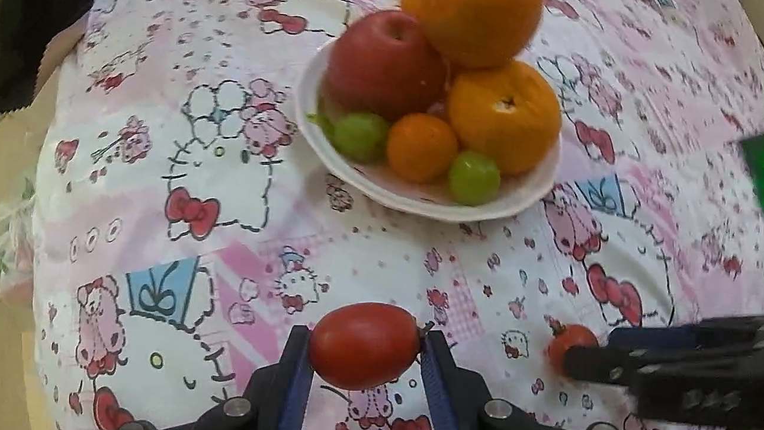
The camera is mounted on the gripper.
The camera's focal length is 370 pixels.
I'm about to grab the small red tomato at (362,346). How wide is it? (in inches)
I'd put it at 1.3 in.
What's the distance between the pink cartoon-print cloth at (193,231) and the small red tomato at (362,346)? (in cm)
Close to 15.3 cm.
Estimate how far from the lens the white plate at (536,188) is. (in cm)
Roughly 22.1 cm.
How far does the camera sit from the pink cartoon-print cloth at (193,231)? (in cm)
Around 20.8 cm.
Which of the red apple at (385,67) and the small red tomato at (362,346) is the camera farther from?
The farther one is the red apple.
